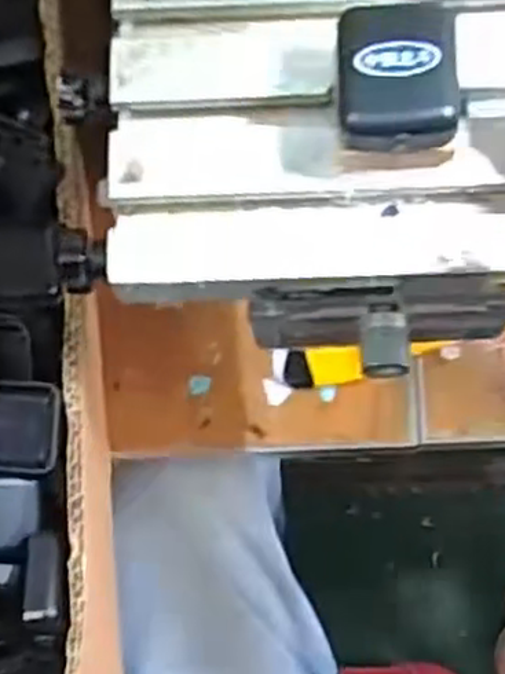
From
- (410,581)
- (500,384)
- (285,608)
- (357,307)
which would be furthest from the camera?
(410,581)

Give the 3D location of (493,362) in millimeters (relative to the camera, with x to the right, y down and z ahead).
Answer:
(138, 15, 517)

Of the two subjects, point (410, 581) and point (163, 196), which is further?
point (410, 581)

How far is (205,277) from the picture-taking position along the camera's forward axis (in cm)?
31.3

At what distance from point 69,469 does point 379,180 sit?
174 mm

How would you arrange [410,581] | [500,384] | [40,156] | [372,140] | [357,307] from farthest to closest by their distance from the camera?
[410,581], [500,384], [40,156], [357,307], [372,140]

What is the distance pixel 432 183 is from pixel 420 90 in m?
0.033

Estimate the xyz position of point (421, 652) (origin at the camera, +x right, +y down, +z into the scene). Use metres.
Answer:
(0.221, 0.410, 1.134)

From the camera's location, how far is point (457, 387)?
0.513m

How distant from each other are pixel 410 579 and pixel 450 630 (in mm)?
84

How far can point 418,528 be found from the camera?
1150 mm

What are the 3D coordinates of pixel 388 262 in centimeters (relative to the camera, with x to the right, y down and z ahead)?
(4.5, -2.4, 30.6)

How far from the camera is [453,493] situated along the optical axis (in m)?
1.143

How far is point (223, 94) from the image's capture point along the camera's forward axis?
12.88 inches

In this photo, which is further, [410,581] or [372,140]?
[410,581]

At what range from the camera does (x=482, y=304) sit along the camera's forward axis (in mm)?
359

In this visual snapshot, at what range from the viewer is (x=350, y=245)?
314 millimetres

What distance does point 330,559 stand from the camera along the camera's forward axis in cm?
115.2

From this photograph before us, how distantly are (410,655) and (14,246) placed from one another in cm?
90.6

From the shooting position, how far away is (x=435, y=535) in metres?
1.146

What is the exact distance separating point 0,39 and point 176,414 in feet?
0.680

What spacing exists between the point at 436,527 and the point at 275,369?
0.695 meters
